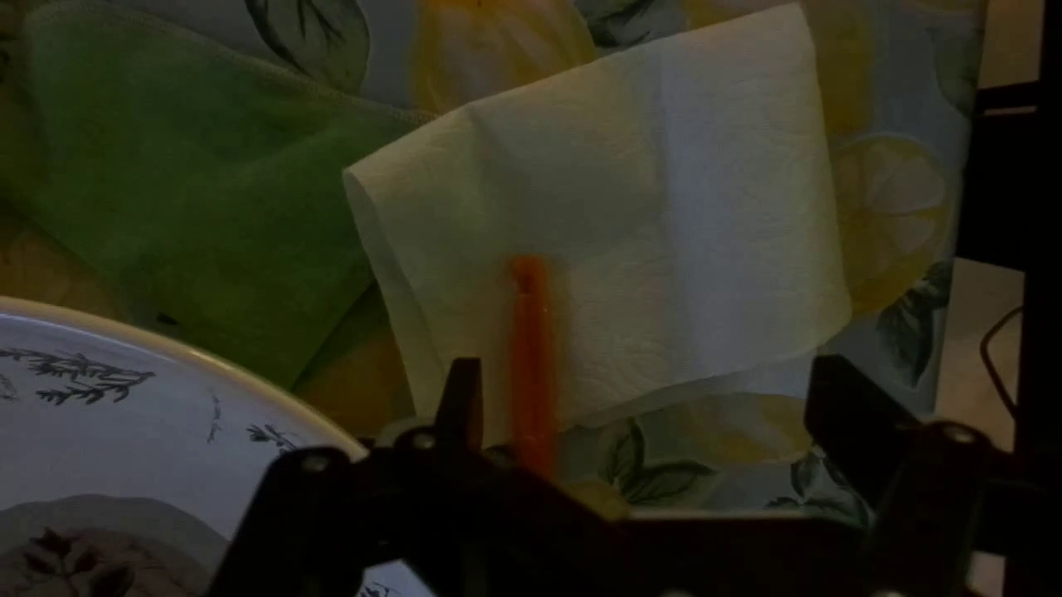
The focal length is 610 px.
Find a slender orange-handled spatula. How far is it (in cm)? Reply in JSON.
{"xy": [533, 356], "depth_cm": 23.5}
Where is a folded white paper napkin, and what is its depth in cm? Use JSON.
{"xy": [713, 215], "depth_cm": 23.3}
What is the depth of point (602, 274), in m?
0.235
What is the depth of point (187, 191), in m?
0.220
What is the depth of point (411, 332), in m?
0.231
